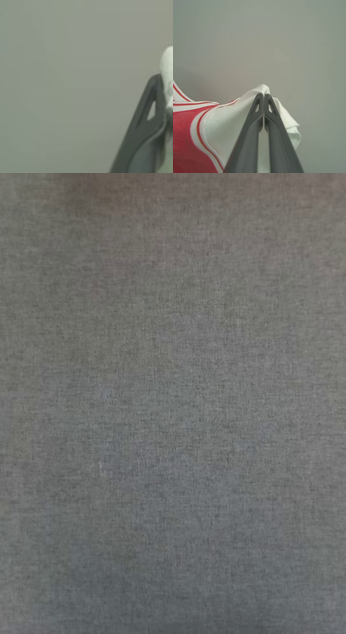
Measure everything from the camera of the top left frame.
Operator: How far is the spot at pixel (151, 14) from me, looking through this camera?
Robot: 13.5 in.
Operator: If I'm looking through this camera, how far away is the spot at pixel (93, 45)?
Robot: 14.4 in.
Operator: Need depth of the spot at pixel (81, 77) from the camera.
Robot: 15.2 in.
